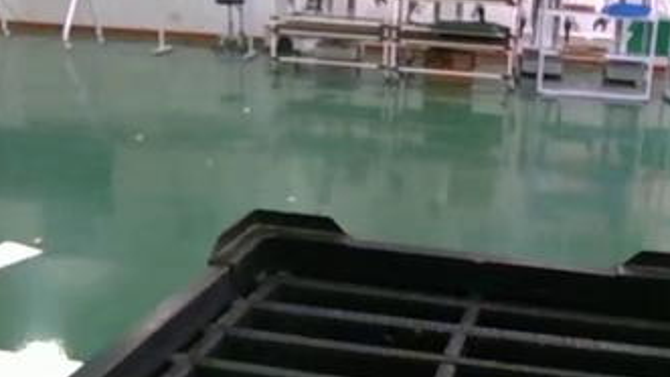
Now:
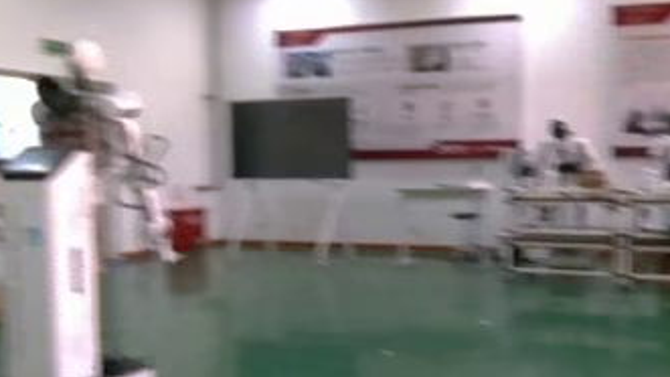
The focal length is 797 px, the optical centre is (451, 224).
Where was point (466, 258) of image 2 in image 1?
[229, 46]
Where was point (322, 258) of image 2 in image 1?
[65, 41]
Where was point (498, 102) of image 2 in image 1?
out of view
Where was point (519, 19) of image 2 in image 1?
out of view
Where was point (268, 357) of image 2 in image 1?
[1, 142]
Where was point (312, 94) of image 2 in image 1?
out of view
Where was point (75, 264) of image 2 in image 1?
out of view
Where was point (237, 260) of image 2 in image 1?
out of view
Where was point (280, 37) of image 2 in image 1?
out of view
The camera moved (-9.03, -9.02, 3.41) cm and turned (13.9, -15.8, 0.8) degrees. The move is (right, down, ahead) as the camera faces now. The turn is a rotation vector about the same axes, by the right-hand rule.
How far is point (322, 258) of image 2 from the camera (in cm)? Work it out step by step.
Same point in image 1: (65, 41)
Lens distortion: small
With the camera's turn undone = (65, 41) rotated by (-13.9, 15.8, -0.8) degrees = (315, 249)
Shift in y = 249 - 258 = -9 px, too small to triangulate
Depth by eye ≈ 785.4 cm
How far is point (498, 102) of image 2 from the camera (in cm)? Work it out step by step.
Same point in image 1: out of view, so can't triangulate
Depth by eye ≈ 777.3 cm
